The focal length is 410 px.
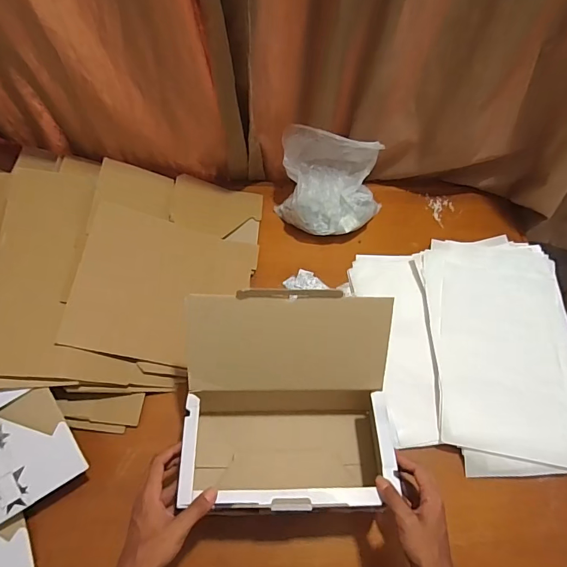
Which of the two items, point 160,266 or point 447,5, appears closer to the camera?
point 447,5

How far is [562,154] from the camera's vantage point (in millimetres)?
719

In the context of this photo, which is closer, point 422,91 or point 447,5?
point 447,5

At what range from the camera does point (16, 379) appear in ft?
2.066

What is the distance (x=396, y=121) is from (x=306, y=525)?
0.728m

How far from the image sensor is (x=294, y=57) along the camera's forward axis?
2.260 ft

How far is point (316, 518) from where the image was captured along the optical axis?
0.625m

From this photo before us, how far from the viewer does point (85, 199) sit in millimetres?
758

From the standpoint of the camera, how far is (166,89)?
69.4cm

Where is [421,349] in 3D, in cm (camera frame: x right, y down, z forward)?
(25.5, 12.1, 76.0)

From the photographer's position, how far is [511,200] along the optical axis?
2.887 ft

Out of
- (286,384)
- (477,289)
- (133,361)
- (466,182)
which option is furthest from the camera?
(466,182)

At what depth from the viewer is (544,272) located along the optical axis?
0.824 metres

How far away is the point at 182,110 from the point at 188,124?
0.103 feet

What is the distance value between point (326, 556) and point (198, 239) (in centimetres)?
58.4

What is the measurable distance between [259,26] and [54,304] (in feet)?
1.757

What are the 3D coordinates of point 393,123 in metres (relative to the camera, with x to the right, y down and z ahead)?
(0.215, -0.313, 0.805)

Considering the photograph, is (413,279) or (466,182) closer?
(413,279)

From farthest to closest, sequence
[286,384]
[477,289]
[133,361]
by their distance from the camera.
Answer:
[477,289], [133,361], [286,384]

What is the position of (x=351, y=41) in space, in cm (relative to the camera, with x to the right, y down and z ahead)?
(10.4, -37.0, 62.9)

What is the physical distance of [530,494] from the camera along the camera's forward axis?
658mm

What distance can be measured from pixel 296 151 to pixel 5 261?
0.554 meters

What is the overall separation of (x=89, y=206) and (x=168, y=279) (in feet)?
0.638
